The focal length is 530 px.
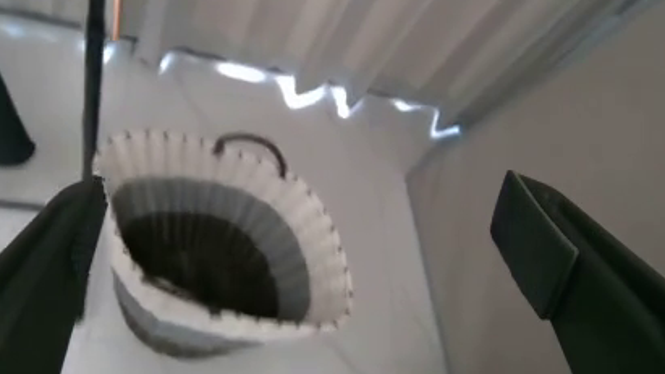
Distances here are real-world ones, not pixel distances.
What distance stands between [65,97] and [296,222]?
0.794m

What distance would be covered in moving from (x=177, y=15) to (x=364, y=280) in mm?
928

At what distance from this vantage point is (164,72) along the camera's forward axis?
1.550m

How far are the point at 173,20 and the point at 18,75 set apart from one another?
46.0 cm

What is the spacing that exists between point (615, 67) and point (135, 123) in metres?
1.202

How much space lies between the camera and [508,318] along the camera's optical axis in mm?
1359

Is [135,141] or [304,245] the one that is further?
[304,245]

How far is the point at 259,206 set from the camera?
3.680ft

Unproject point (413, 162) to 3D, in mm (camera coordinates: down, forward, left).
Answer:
(-81, 1821, -266)

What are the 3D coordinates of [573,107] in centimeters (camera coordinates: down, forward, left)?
(-18.8, 132.6, -56.7)

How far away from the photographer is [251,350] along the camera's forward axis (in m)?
1.274

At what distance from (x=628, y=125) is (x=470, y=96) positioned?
2.331 feet

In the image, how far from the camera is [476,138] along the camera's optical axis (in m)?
1.561

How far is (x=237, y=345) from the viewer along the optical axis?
1041 mm

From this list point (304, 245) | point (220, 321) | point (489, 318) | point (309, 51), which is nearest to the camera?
point (220, 321)

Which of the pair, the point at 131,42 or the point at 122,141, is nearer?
the point at 122,141

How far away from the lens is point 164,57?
1.549 m

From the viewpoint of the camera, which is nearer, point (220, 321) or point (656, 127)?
point (220, 321)

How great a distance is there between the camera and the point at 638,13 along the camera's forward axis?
1.236 metres

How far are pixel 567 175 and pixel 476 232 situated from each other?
289mm

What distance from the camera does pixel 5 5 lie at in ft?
4.537

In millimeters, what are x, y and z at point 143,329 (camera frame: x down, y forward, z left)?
(307, 1067, 407)

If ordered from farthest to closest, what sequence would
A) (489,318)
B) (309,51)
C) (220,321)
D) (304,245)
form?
(309,51) > (489,318) > (304,245) > (220,321)
